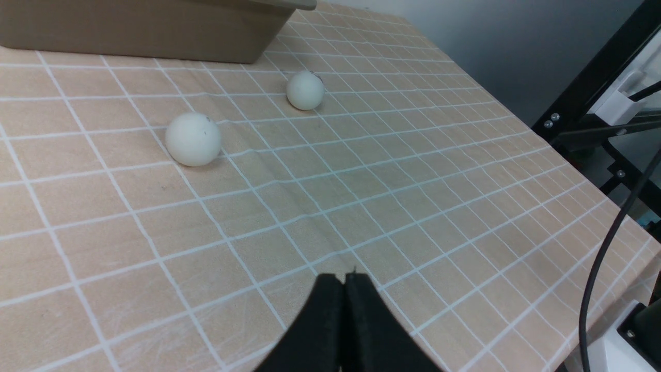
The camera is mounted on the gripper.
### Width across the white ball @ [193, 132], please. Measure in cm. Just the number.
3.8

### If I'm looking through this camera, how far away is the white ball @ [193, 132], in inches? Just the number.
12.8

